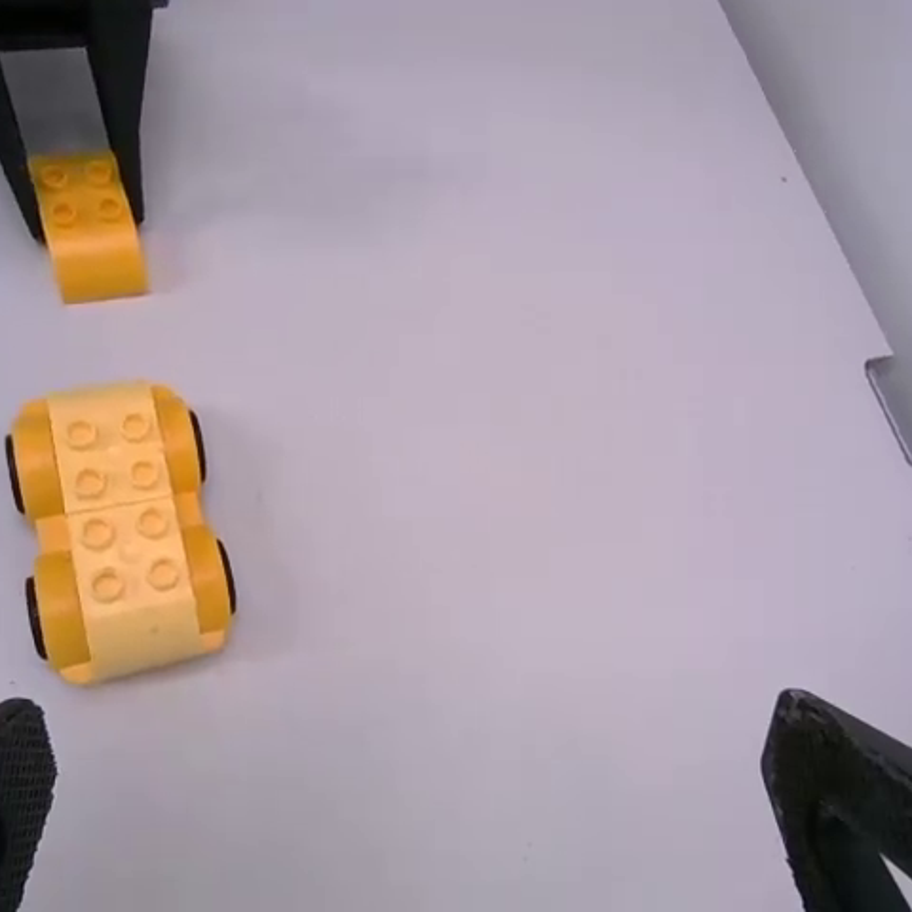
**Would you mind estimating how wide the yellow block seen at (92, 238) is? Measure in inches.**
1.2 in

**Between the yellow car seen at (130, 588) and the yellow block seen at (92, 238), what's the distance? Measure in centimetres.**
13.5 cm

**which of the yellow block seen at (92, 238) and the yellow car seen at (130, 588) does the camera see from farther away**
the yellow block

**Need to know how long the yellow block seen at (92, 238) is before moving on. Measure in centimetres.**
5.4 cm

